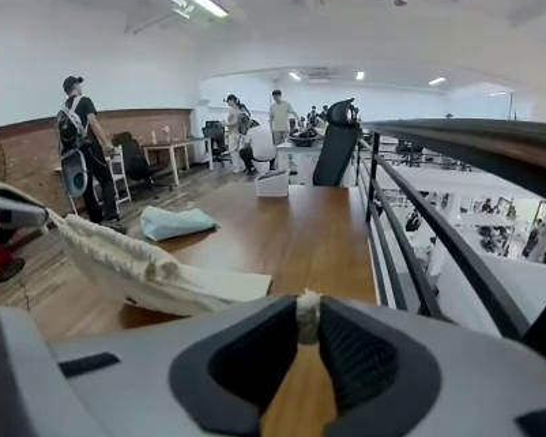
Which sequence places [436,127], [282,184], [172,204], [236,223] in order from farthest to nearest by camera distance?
1. [172,204]
2. [282,184]
3. [236,223]
4. [436,127]

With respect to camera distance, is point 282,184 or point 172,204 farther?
point 172,204

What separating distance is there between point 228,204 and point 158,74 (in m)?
4.260

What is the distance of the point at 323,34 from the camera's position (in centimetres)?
297.6

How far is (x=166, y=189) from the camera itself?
3410 mm

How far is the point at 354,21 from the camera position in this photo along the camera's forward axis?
8.648 ft

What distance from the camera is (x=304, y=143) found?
6.386 feet

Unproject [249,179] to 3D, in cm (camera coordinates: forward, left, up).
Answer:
(371.1, 43.0, 71.2)

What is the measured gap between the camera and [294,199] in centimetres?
71.3

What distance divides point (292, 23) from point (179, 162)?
3825mm

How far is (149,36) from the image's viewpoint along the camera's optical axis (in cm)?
272.4

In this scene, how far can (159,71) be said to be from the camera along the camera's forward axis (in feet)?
10.636

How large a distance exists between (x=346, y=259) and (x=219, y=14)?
12.941 feet

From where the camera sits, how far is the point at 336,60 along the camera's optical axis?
3.160 metres

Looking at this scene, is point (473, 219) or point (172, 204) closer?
point (172, 204)

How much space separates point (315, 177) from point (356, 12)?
152.71 inches

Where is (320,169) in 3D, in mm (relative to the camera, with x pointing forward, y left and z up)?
(1363, -326, 339)

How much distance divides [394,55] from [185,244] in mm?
4556

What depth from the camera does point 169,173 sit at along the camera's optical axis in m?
4.003

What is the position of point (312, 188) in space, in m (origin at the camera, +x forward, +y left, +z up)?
(0.813, -0.159, 0.121)

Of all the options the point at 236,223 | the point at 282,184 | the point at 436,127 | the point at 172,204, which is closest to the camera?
the point at 436,127

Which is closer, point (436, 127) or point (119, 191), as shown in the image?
point (436, 127)

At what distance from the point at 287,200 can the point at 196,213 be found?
300 mm
